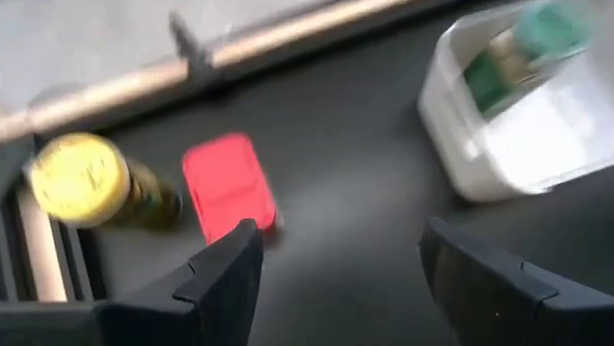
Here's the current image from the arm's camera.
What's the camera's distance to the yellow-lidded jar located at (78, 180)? 19.3 centimeters.
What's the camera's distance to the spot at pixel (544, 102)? 32.2 centimeters.
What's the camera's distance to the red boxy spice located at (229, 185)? 22.1 centimeters.
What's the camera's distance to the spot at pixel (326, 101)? 33.1 centimeters.
